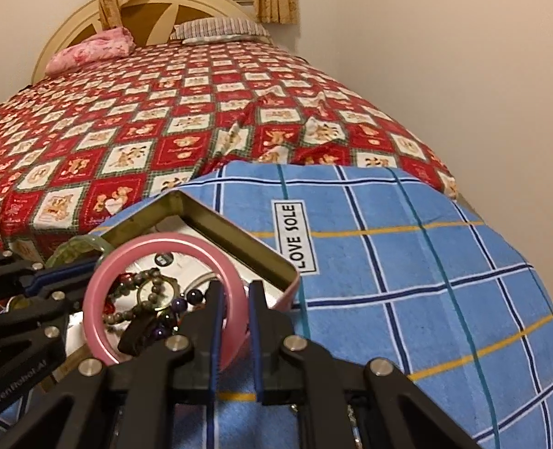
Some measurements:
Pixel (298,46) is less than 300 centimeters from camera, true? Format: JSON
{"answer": true}
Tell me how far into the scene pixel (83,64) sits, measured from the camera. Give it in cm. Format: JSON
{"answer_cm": 120.6}
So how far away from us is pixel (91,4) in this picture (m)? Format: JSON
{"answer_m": 1.233}
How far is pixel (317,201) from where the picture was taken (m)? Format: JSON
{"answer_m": 0.322}
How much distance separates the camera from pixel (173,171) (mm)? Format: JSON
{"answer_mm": 385}
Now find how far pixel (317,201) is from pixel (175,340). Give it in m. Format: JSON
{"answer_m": 0.264}
